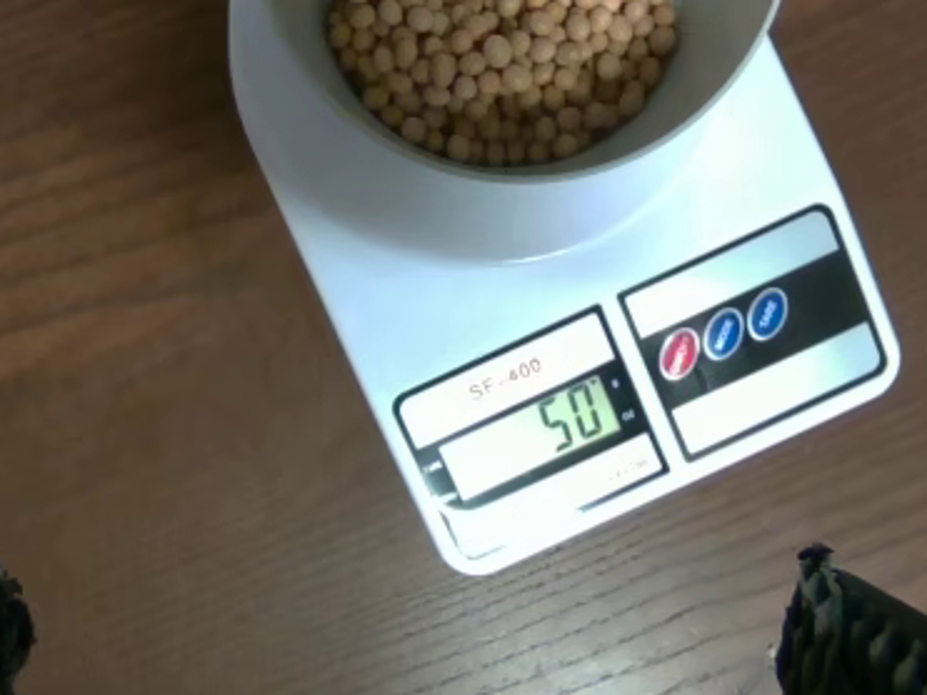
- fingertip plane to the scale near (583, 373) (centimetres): 14.0
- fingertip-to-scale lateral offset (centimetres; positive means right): 5.2
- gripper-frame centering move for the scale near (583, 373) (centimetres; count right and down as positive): 5.2, 4.6
